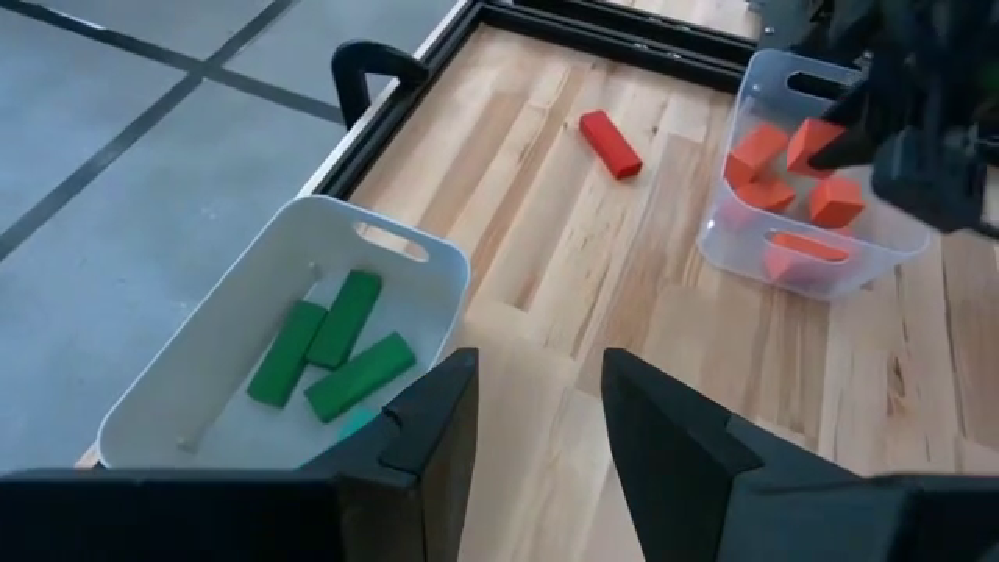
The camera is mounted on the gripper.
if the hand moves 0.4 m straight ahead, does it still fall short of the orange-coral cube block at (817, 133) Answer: No
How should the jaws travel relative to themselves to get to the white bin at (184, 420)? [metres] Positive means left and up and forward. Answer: +0.209, -0.130, +0.168
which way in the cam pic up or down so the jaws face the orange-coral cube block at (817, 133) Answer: up
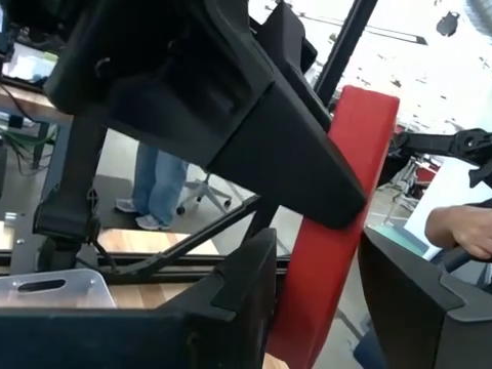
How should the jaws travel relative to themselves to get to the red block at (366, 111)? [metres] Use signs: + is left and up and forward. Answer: -0.013, +0.042, +0.011
